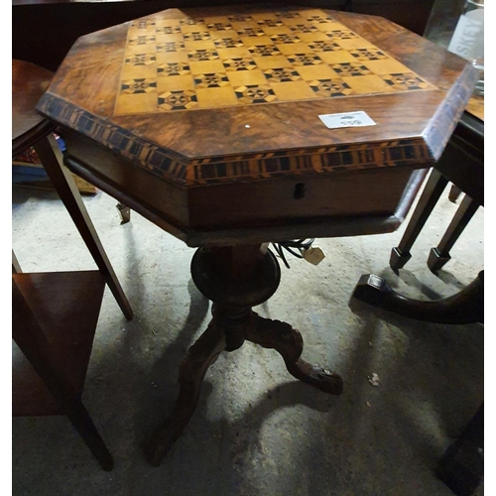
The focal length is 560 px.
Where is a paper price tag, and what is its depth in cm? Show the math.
Location: (347, 120)
Edge pixels: (320, 119), (372, 120)
Apparent size = √((372 - 320)² + (120 - 119)²) = 52 px
Physical size ≈ 4.9 cm
Distance = focal length · physical size / apparent size = 560 · 4.9 / 52 = 52.8 cm
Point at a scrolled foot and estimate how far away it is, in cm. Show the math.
Location: (423, 309)
Edge pixels: (353, 294), (483, 309)
Apparent size = √((483 - 353)² + (309 - 294)²) = 131 px
Physical size ≈ 22.5 cm
Distance = focal length · physical size / apparent size = 560 · 22.5 / 131 = 96.2 cm
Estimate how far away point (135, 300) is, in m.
1.037
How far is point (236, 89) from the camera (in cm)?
58.0
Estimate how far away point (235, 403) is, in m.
0.872
